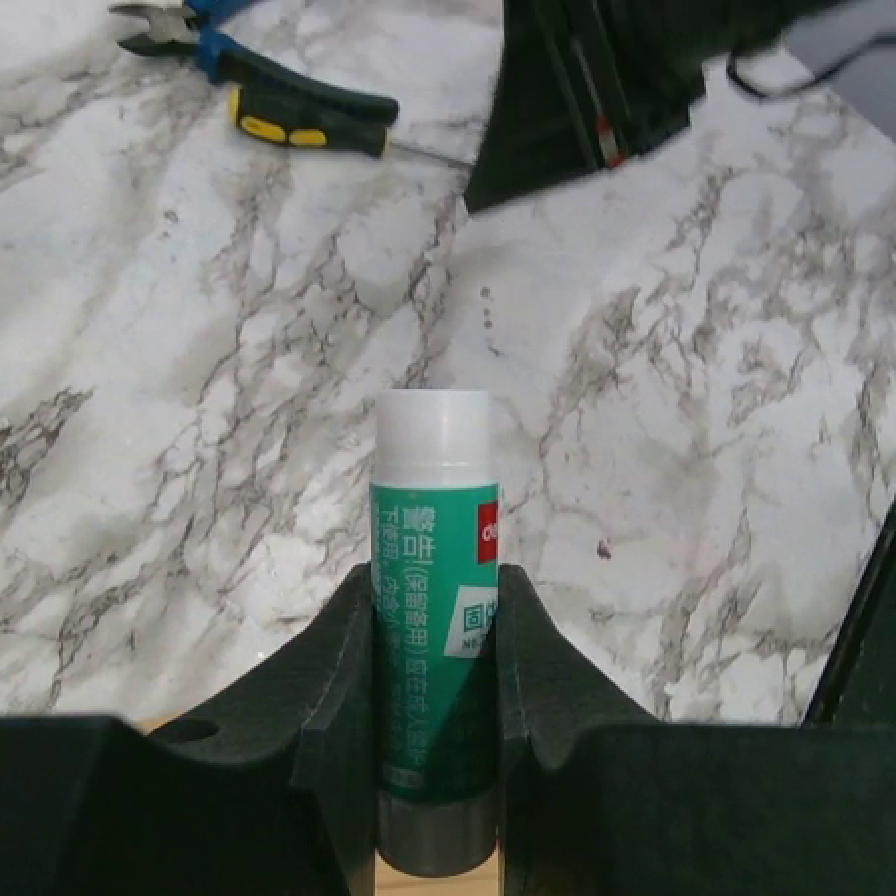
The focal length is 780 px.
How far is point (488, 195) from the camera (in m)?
0.362
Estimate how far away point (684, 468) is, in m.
0.441
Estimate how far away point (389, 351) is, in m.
0.404
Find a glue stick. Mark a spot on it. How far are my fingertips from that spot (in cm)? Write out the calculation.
Where the fingertips would meet: pixel (443, 584), depth ~ 14.9 cm
Glue stick: pixel (435, 490), depth ~ 10.9 cm
Forward = object depth - fingertip depth = 10.9 - 14.9 = -4.0 cm
Right of the fingertips ~ 0.1 cm
Down from the fingertips ~ -1.8 cm
Distance = sqrt(forward**2 + right**2 + down**2) = sqrt((-4.0)**2 + 0.1**2 + (-1.8)**2) = 4.4 cm
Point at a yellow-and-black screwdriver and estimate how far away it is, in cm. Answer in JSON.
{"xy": [270, 117], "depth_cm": 40.5}
